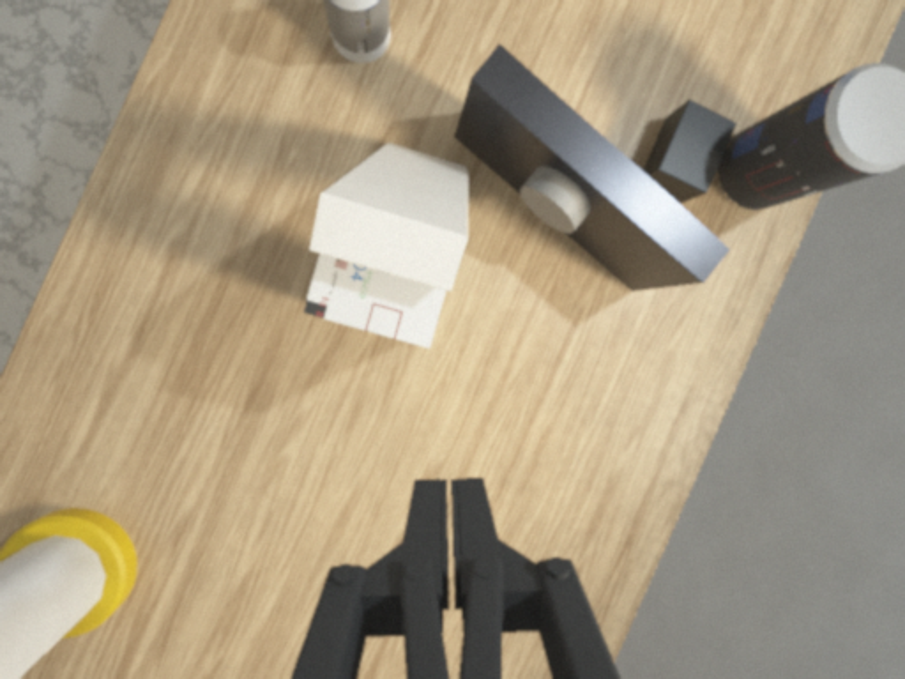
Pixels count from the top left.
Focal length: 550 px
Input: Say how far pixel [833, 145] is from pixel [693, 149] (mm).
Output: 94
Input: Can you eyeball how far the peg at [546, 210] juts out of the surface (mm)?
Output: 17
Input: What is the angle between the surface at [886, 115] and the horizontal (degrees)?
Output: 0
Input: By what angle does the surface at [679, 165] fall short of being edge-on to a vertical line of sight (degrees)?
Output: 89
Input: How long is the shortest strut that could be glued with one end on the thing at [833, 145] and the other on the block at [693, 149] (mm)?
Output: 11
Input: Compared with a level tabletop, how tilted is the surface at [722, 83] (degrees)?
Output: 0
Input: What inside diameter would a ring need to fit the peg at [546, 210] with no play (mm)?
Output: 45
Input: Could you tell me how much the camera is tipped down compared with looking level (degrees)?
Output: 84
